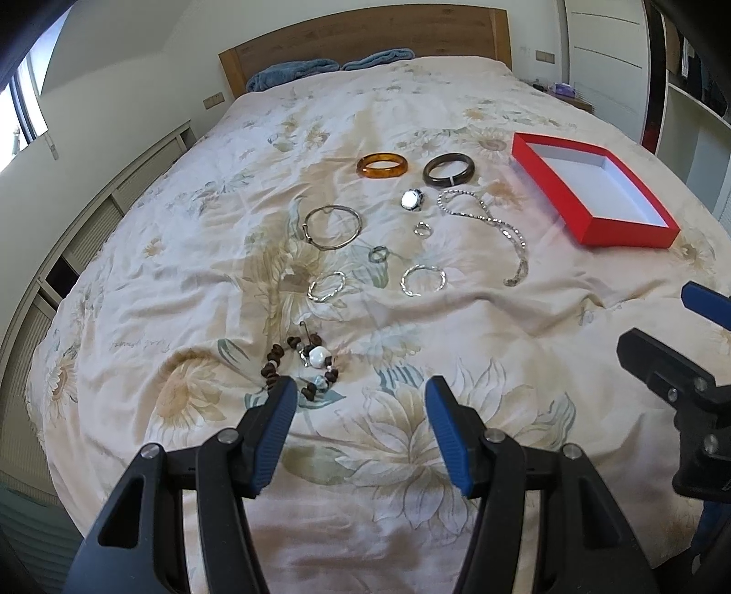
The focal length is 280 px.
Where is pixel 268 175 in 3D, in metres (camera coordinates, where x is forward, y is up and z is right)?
(0.417, 0.222, -0.157)

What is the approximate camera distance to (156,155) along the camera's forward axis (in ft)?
4.042

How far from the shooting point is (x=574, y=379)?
15.3 cm

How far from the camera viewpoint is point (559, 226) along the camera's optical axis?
9.77 inches

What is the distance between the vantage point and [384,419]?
0.156 meters

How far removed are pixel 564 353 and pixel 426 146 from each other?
374 mm

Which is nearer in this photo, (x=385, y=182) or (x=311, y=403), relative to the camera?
(x=311, y=403)

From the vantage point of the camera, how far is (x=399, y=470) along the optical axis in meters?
0.130

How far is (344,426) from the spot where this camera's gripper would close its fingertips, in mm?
46

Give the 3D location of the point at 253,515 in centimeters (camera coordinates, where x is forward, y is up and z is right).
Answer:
(11.8, -11.8, -6.1)

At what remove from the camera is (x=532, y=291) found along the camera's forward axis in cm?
21.1

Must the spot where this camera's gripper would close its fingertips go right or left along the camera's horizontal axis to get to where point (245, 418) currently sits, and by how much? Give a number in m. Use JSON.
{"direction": "left", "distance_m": 0.039}

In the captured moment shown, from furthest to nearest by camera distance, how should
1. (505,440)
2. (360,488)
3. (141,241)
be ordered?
(141,241) → (360,488) → (505,440)

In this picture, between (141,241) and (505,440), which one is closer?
(505,440)

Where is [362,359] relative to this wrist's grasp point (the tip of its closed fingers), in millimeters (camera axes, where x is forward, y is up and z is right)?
(75, -4, 1)

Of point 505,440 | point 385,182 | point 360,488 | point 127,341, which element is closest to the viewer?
point 505,440

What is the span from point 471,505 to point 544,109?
907 mm

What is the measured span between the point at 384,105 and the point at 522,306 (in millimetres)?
664

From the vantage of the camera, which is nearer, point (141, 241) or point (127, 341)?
point (127, 341)

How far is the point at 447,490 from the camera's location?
12.2 cm

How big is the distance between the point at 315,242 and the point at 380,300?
0.128 metres

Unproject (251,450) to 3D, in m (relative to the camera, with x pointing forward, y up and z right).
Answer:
(0.069, -0.041, -0.032)

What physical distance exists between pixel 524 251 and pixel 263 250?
26.8 cm

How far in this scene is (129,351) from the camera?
9.65 inches

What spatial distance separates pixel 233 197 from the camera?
1.239 feet

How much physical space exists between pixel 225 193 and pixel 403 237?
31.9cm

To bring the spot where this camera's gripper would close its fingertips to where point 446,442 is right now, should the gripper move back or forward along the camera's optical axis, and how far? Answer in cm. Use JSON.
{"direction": "back", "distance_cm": 4.6}
